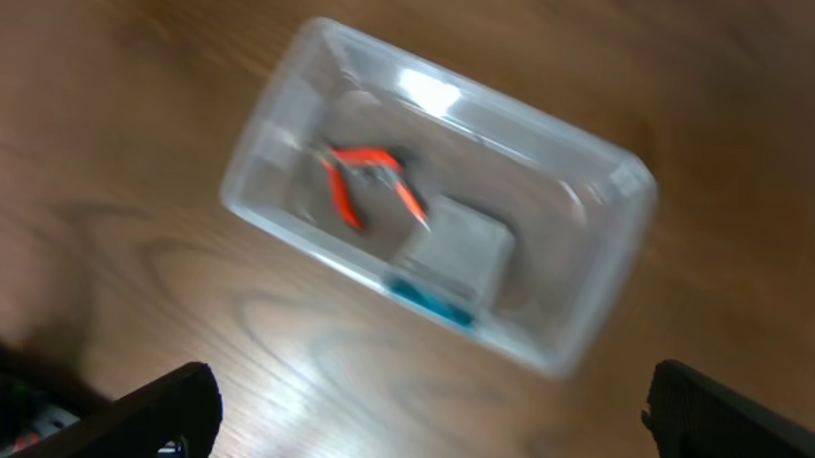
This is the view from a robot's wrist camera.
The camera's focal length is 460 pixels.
Query: Which side of the container at (620, 170) would you tap to send it away from the middle of the picture, left or right?
Result: left
Query: If the camera rolled a half turn around its lens axis, which side of the image would the container at (620, 170) be on, left or right?
Result: left
